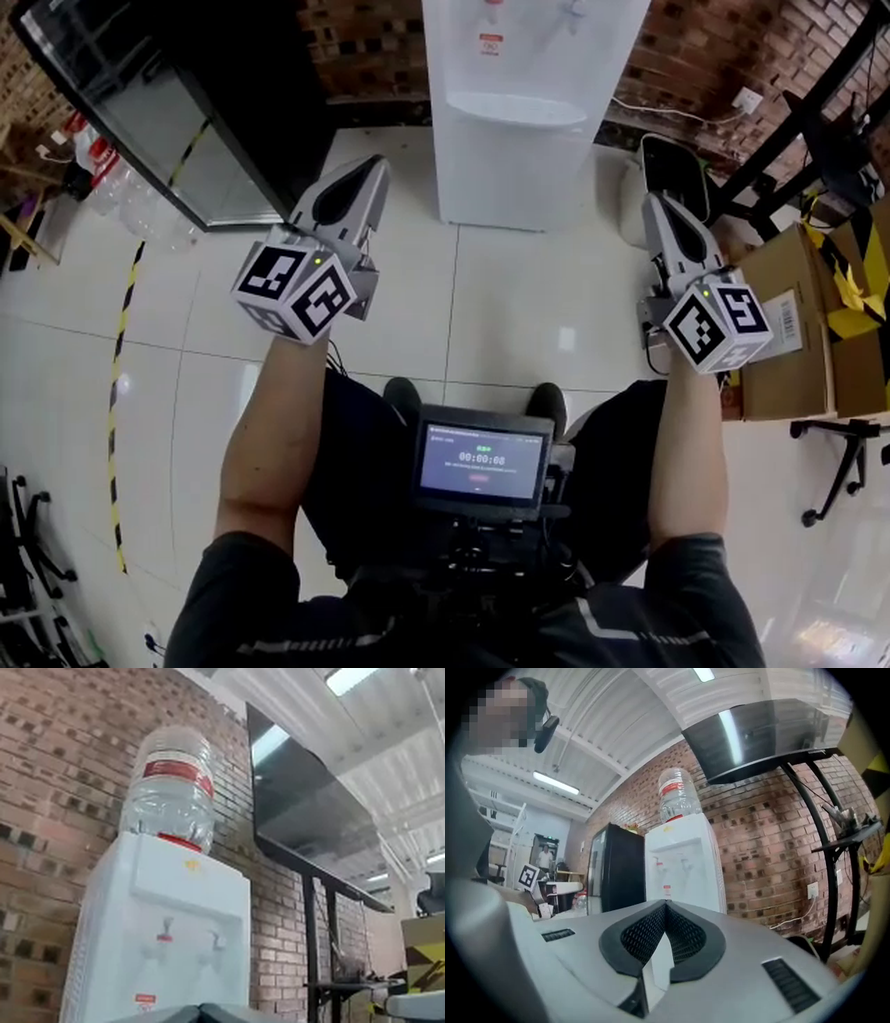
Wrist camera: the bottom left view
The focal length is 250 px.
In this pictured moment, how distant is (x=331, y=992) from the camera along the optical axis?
2.749 feet

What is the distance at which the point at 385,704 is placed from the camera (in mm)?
2378

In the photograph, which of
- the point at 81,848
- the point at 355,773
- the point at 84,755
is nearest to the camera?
the point at 81,848

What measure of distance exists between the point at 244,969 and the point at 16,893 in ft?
2.074

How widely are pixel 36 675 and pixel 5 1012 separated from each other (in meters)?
1.304

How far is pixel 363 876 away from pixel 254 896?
2.019 ft

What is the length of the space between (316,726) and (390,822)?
2427mm

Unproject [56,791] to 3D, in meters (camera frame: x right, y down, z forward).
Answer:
(-0.557, -0.198, 0.734)

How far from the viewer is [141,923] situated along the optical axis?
0.366m

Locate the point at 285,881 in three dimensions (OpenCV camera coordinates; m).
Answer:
(0.389, 0.216, 1.491)

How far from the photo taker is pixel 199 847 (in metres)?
0.583

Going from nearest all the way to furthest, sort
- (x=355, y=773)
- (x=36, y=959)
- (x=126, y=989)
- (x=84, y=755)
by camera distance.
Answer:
(x=126, y=989)
(x=36, y=959)
(x=84, y=755)
(x=355, y=773)

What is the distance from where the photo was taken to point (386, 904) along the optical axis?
1.408m

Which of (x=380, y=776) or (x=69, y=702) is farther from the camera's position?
(x=380, y=776)

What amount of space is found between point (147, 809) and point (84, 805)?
386 millimetres

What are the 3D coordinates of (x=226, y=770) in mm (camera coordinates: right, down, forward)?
(28, -463, 1508)

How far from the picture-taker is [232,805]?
1.404m

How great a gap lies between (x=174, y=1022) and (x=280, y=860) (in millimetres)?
786

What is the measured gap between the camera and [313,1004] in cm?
82.5

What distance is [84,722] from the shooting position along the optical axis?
91.9 cm

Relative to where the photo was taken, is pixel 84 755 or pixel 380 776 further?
pixel 380 776

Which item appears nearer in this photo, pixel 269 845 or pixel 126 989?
pixel 126 989

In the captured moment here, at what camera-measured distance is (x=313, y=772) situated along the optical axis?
1.293 meters
